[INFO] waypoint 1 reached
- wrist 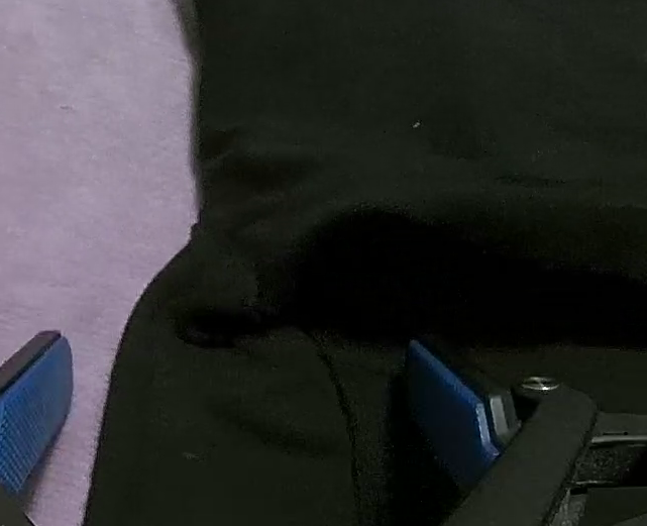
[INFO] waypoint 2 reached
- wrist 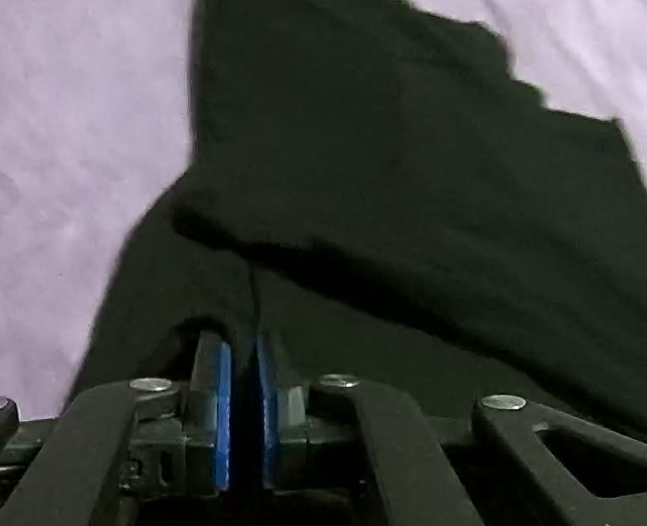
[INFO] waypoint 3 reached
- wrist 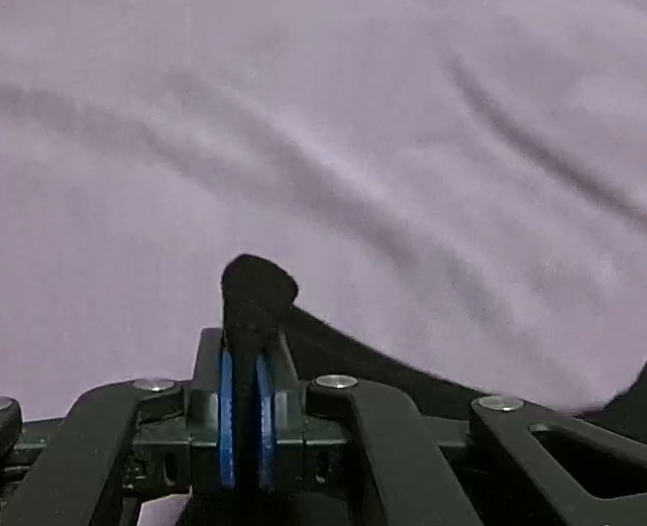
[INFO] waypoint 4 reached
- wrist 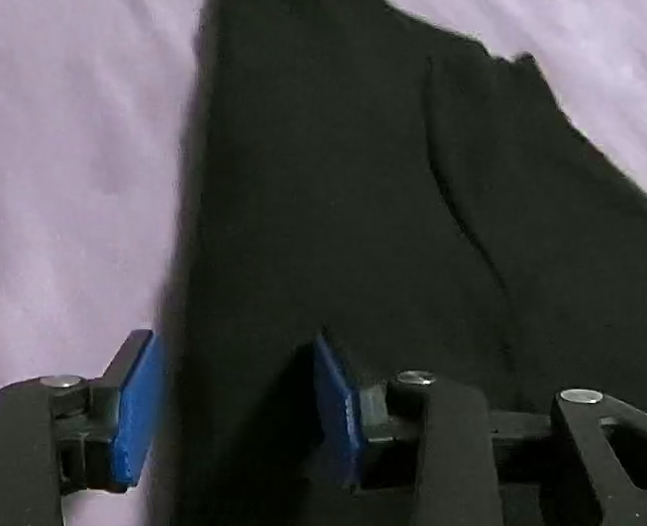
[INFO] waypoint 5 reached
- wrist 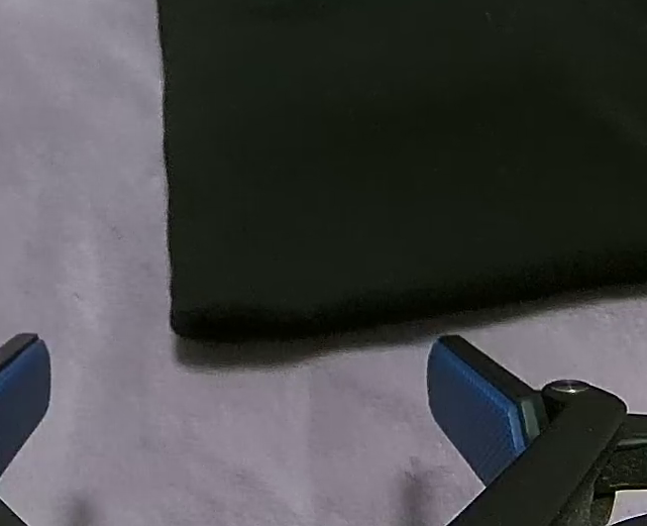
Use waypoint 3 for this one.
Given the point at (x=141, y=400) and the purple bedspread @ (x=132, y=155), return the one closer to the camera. The point at (x=141, y=400).
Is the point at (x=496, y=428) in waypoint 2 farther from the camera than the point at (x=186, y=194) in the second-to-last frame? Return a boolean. False
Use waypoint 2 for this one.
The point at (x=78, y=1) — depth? 28.8 centimeters.
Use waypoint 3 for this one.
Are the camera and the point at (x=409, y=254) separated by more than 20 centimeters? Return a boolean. True
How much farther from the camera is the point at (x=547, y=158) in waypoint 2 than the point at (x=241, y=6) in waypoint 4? 18.3 centimeters.
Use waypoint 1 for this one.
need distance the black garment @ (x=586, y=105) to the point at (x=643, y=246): 7.1 centimeters.
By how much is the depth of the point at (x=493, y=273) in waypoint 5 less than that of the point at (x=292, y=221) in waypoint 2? 7.8 centimeters.
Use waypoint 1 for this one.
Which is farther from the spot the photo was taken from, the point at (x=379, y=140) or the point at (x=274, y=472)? The point at (x=379, y=140).
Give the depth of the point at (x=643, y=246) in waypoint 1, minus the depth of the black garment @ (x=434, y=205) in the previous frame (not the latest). -6.4 centimeters.
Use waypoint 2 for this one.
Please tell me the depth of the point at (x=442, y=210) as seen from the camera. 34.8 centimeters.
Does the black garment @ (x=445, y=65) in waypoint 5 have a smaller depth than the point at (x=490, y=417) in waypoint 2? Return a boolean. False
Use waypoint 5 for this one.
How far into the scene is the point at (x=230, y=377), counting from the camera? 21.4 centimeters.
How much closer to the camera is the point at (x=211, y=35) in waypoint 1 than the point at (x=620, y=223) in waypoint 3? 8.4 centimeters.
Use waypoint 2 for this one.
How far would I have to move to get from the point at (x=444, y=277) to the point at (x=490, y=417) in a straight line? 21.9 centimeters.
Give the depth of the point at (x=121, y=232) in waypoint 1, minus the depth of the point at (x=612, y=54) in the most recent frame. -4.8 centimeters.
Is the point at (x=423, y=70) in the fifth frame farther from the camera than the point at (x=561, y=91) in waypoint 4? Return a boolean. False
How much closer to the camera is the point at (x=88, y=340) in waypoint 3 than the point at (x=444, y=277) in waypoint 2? 7.3 centimeters.
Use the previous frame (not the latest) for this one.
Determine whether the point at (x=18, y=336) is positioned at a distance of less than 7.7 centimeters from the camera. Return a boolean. False
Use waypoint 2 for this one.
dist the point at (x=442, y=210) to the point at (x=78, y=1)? 18.7 centimeters.
